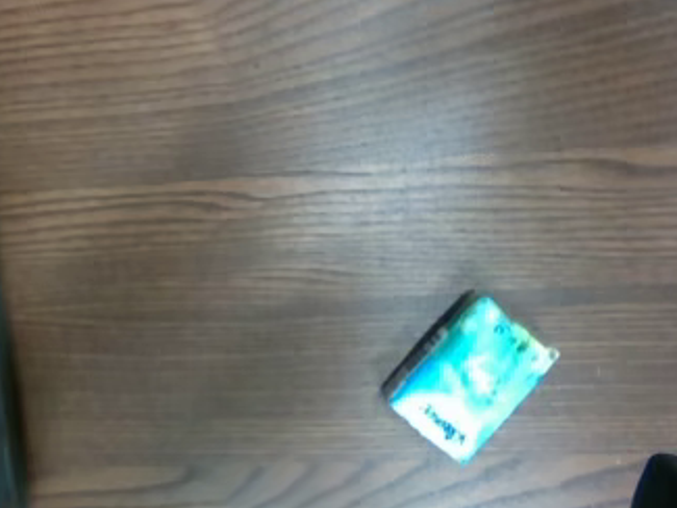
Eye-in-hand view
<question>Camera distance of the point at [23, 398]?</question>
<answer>369 mm</answer>
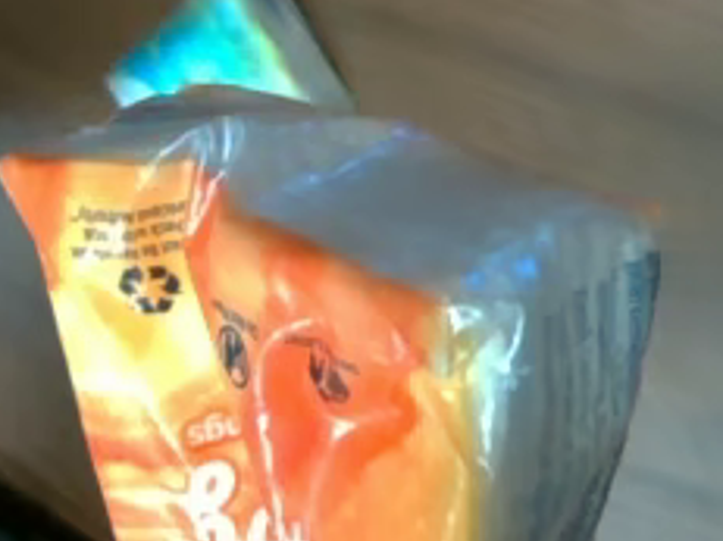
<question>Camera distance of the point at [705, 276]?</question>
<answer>304 mm</answer>
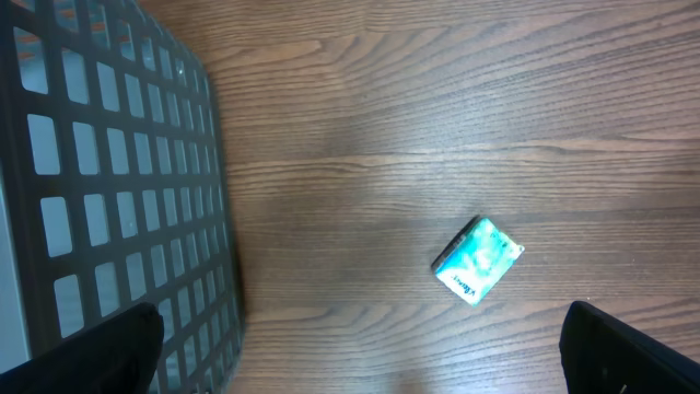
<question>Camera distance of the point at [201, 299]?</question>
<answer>273 mm</answer>
